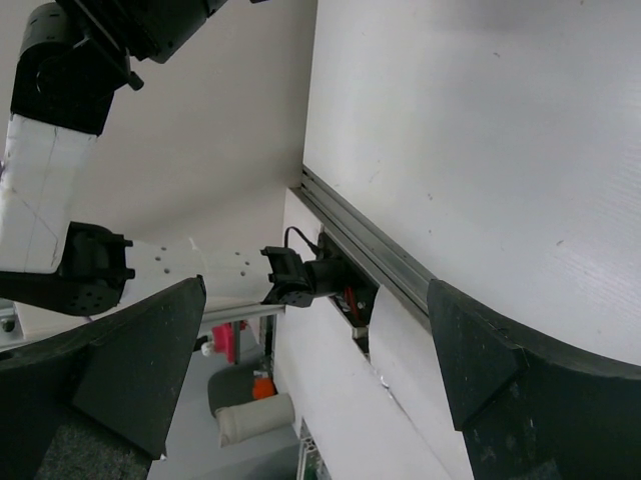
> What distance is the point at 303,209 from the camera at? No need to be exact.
80 centimetres
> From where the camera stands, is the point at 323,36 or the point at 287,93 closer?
the point at 323,36
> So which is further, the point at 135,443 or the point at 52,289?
the point at 52,289
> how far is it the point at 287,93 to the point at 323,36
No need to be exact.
14 centimetres
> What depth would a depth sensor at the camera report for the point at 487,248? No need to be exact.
39 centimetres
